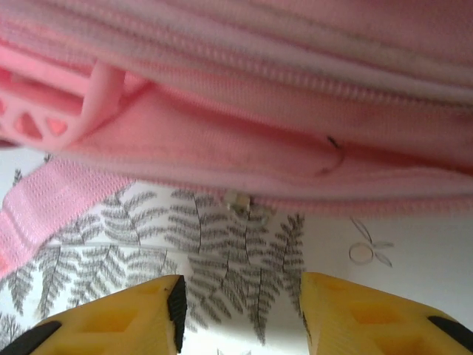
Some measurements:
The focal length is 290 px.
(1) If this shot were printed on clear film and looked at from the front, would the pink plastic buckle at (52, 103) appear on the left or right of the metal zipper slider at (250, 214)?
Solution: Left
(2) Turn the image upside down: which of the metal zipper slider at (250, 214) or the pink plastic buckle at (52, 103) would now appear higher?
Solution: The metal zipper slider
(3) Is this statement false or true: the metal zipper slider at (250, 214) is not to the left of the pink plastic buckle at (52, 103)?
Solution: True
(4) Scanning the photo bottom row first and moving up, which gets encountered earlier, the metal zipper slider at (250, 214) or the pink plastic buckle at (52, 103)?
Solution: The metal zipper slider
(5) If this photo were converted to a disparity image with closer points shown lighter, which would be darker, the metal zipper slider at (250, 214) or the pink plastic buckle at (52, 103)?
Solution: The metal zipper slider
